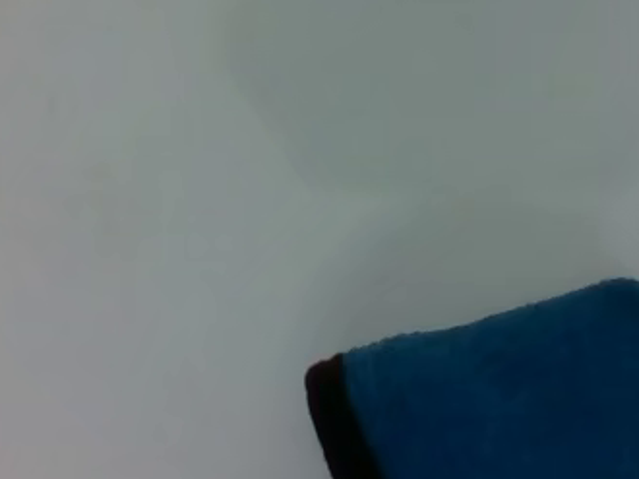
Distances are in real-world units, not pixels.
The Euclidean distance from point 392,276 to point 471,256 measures 1.7 centimeters.
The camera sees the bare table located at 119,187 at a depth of 26.4 centimeters.
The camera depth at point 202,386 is 24.2 centimeters.
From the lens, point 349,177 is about 25.4 centimeters away.
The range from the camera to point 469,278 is 24.0 centimeters.
